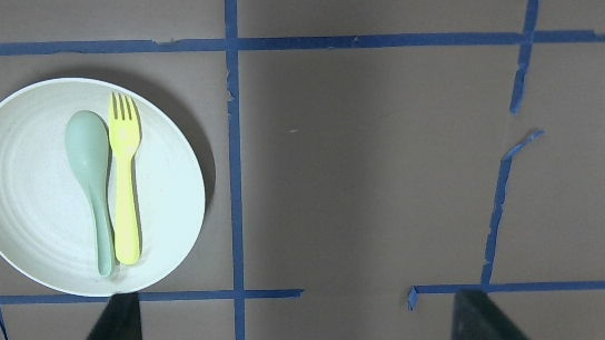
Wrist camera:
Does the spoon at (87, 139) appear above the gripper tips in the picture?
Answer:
Yes.
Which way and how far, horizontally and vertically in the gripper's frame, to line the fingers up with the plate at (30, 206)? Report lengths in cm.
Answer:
Move the gripper 22.3 cm left and 5.1 cm down.
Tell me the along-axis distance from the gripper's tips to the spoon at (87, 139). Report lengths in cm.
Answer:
28.1 cm from the fingertips.
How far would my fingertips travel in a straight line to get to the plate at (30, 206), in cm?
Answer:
It's 37.7 cm.
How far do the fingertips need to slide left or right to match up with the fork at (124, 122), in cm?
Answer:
12.8 cm left, approximately.
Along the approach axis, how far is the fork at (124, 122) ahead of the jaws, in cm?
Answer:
27.6 cm from the fingertips.
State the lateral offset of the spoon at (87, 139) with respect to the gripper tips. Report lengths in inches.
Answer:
Looks like 6.3 in left.
